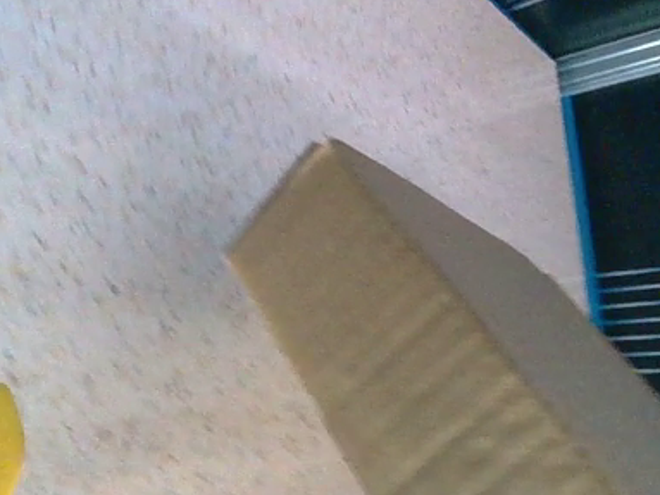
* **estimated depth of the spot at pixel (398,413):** 17.4 centimeters.
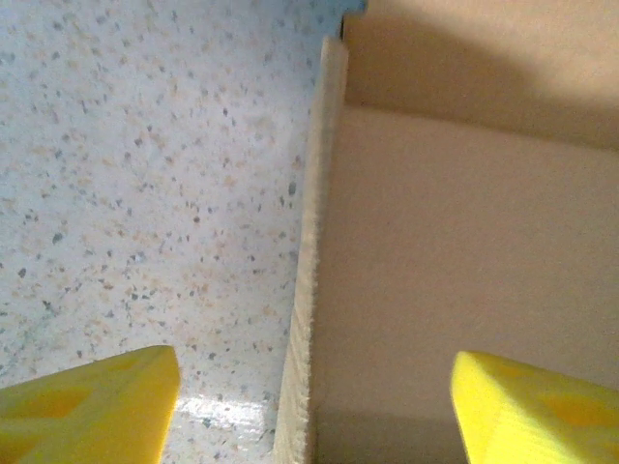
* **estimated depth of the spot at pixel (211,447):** 16.0 centimeters.
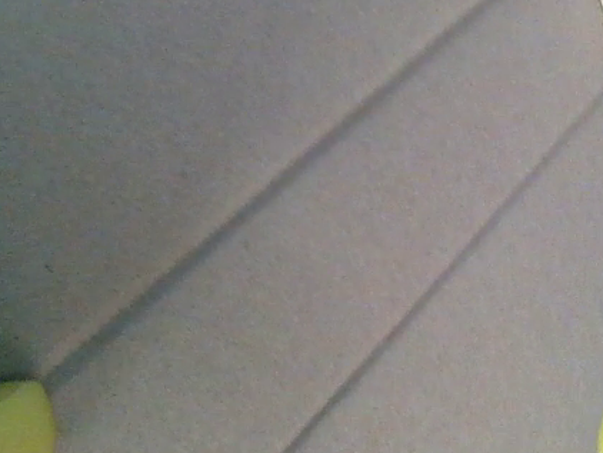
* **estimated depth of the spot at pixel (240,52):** 11.2 centimeters.
